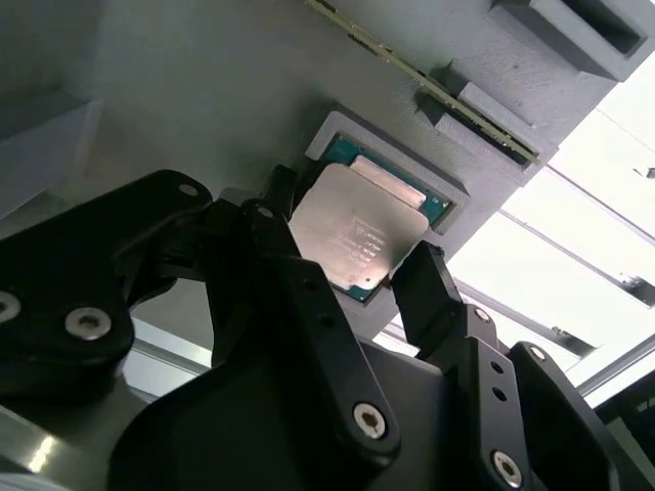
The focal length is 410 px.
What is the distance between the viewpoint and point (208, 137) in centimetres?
14.3

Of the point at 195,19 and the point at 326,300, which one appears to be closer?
the point at 326,300

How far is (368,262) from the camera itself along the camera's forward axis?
152 millimetres

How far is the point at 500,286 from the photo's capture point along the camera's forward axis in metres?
0.18

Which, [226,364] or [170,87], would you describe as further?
[170,87]

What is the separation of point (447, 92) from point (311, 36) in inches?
1.81

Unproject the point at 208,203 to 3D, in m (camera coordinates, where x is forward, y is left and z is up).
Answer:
(0.105, 0.030, 0.010)

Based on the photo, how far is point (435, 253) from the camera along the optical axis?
5.62 inches

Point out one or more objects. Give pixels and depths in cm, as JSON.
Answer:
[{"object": "cpu", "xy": [358, 219], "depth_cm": 14.2}, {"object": "thin strip", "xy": [430, 86], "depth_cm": 11.1}, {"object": "grey tray", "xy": [206, 92], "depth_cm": 13.5}]

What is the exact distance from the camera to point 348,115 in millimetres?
133

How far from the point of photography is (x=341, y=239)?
147 mm

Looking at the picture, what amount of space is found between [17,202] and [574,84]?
17.8cm

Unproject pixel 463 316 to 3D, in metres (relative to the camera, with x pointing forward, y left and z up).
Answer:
(0.114, -0.039, -0.021)

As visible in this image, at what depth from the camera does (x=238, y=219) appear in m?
0.11

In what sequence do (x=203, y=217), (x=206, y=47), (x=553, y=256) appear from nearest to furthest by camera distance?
(x=203, y=217), (x=206, y=47), (x=553, y=256)

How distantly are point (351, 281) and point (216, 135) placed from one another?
7.4 cm

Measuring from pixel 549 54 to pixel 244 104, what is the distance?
0.323 ft

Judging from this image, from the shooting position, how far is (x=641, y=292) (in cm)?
18.3
